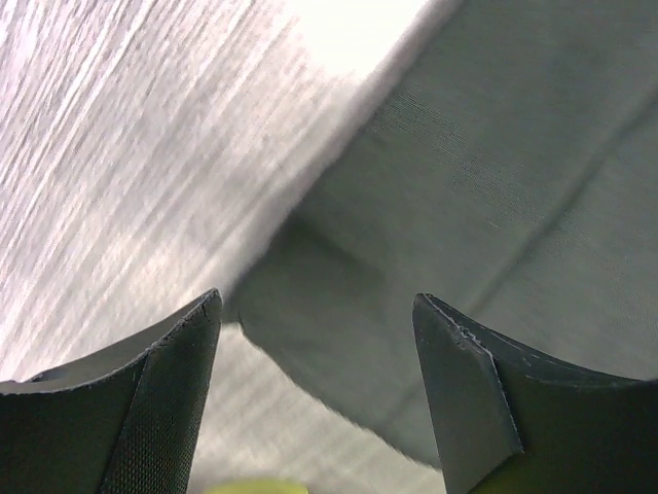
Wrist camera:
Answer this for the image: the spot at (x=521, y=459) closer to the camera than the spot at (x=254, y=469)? Yes
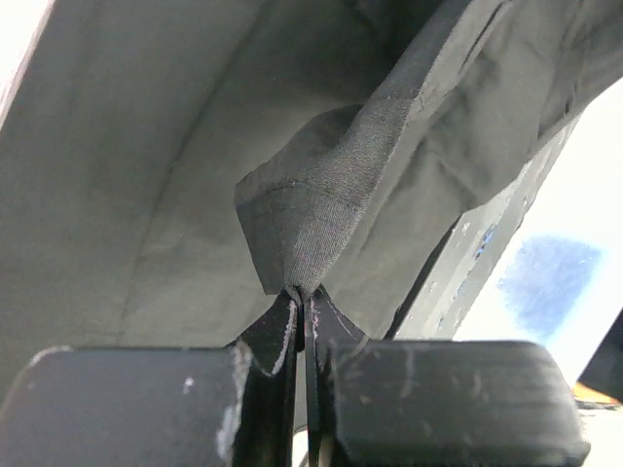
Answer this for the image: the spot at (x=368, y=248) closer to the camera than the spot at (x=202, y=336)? No
